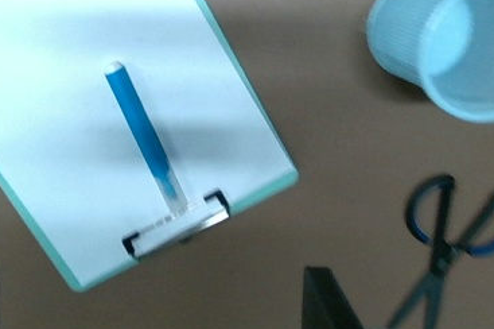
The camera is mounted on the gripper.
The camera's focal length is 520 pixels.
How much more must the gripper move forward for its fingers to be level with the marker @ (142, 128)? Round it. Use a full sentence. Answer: Projected onto the approach axis, the distance from the fingertips to the marker @ (142, 128) comes to 25 centimetres.
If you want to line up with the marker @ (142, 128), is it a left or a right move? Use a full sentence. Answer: The lateral correction needed for the marker @ (142, 128) is to the left.
